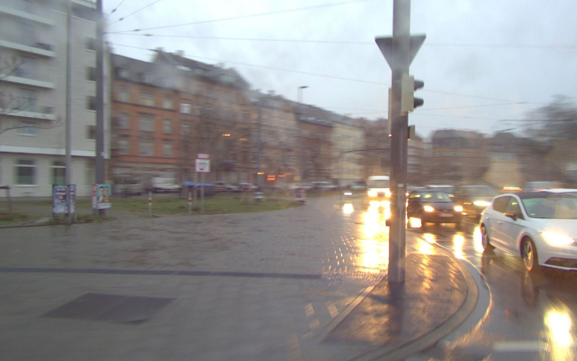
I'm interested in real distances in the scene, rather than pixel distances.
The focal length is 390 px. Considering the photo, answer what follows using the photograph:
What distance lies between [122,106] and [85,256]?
2097 inches

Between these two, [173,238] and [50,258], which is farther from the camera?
[173,238]

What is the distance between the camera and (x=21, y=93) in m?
33.7

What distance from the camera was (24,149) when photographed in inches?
1321

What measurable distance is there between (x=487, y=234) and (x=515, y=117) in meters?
26.0

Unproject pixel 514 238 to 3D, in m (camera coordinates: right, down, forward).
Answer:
(4.68, 1.15, 8.14)

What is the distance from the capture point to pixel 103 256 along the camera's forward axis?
738 centimetres

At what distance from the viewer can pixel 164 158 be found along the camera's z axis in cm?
6029

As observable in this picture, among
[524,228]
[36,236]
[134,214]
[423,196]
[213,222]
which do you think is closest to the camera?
[524,228]

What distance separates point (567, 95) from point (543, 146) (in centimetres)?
1098

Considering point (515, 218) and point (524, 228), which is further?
point (515, 218)

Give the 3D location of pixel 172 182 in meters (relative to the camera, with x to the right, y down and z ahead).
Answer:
(-17.06, 0.30, 56.69)

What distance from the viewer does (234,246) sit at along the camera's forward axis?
28.9ft

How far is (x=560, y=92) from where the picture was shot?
71091 millimetres

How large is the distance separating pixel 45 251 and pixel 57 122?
33144 mm

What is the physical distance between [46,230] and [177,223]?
3751mm

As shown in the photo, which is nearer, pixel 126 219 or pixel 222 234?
pixel 222 234

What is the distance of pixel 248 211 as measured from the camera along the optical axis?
19.2 metres

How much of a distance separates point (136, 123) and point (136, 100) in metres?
3.13

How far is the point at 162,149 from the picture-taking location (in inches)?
2358

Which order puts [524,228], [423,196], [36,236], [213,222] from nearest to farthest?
[524,228], [36,236], [213,222], [423,196]

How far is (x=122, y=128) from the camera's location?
5524 centimetres

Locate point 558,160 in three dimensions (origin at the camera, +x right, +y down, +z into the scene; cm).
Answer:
(4944, -342, 7253)
